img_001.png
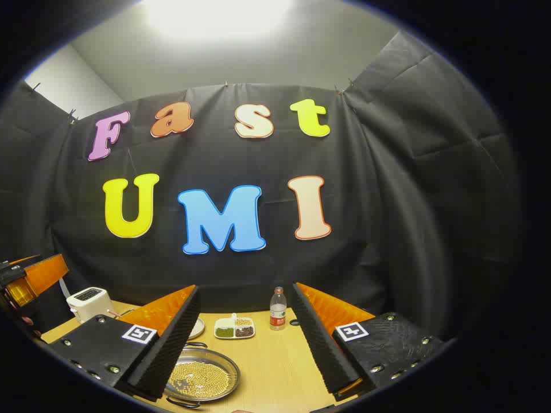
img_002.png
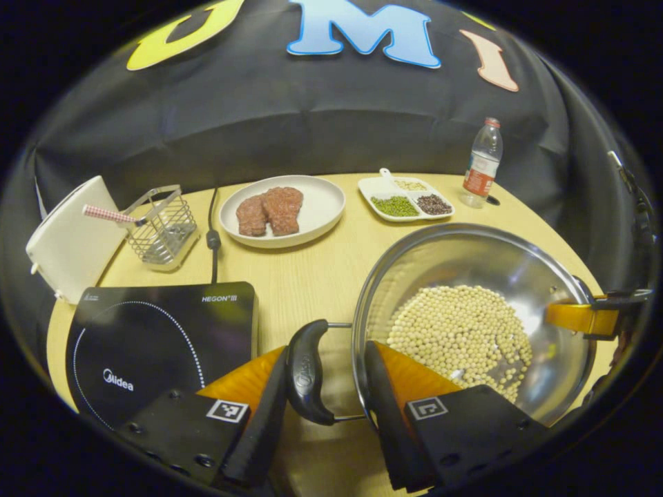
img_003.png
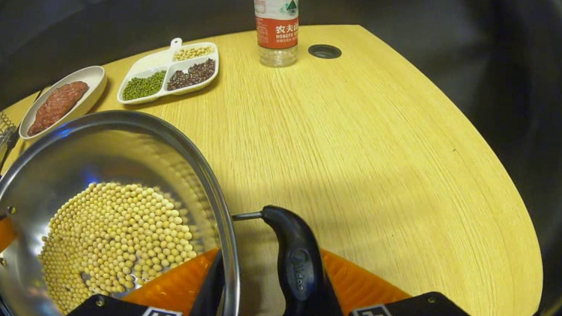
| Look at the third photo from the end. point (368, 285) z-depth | 0.787 m. |
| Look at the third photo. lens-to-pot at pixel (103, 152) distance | 0.190 m. |
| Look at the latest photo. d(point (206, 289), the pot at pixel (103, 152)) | 0.189 m. |
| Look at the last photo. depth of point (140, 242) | 0.169 m. |
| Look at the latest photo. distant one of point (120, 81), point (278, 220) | Point (120, 81). |
